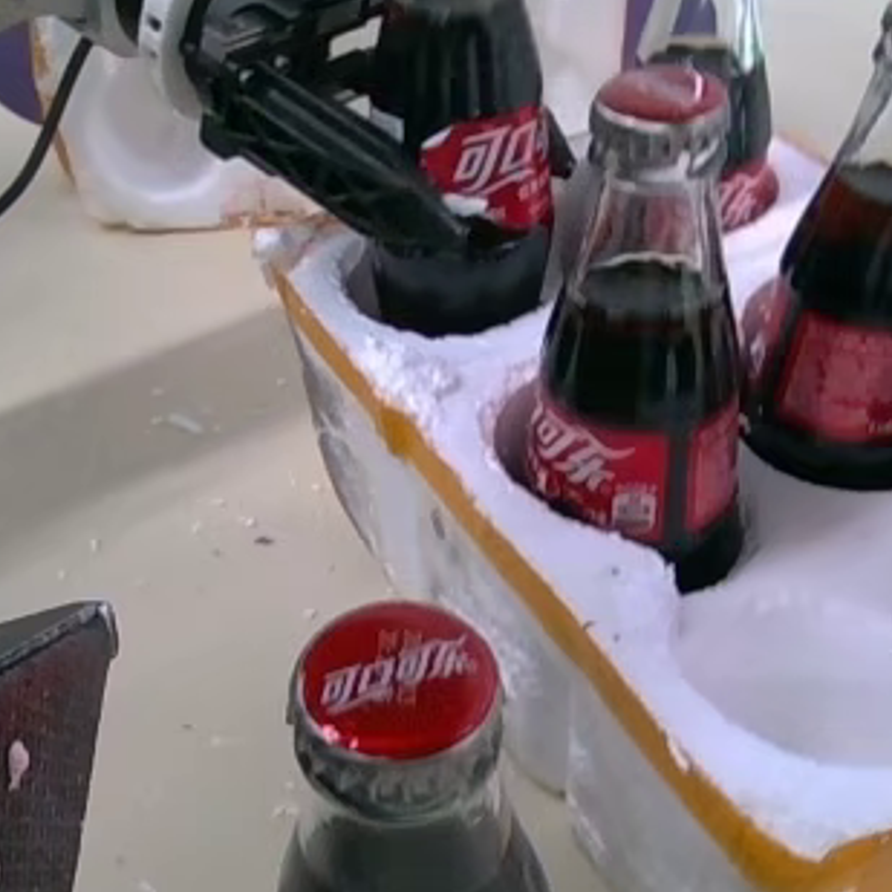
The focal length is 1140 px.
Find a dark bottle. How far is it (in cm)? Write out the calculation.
Pixel: (630, 454)
Endpoints: (550, 331), (735, 327)
Apparent size = sqrt((735 - 550)^2 + (331 - 327)^2) = 185 px
Actual size: about 4.3 cm
Depth = focal length * actual size / apparent size = 1140 * 4.3 / 185 = 26.5 cm
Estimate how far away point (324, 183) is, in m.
0.304
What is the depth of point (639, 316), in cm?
25.1
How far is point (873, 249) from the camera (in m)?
0.270
